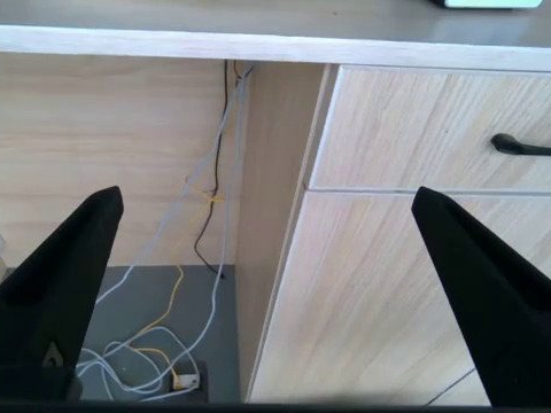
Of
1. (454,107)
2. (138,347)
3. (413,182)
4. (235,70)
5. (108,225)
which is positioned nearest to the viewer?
(108,225)

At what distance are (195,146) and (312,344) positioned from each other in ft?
1.94

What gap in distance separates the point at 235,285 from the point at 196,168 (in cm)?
46.8

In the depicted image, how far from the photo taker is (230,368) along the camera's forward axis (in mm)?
1195

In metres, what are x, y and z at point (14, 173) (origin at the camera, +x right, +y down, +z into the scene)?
(-0.738, -0.093, 1.036)

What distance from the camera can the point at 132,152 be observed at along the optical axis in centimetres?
102.5

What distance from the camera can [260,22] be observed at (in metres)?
0.34

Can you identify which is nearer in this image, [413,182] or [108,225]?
[108,225]

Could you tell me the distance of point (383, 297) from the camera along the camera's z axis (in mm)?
623

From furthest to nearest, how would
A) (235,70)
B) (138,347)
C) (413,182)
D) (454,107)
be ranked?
1. (138,347)
2. (235,70)
3. (413,182)
4. (454,107)

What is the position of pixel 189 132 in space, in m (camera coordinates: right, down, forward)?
(-0.223, -0.192, 0.999)

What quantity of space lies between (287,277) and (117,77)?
63.7 cm

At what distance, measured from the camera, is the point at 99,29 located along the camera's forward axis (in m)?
0.30

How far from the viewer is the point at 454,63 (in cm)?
35.1

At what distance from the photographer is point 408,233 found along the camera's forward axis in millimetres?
512

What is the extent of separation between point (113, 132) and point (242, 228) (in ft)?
1.42

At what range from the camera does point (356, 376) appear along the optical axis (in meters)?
0.85

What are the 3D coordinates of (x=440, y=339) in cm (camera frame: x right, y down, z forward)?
(30.0, 24.4, 72.8)

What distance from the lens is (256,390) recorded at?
0.88 meters

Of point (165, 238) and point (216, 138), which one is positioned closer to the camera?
point (216, 138)

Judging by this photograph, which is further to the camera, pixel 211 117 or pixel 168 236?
pixel 168 236

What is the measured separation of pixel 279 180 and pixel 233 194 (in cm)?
59.7

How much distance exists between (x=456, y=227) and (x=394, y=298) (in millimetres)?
515
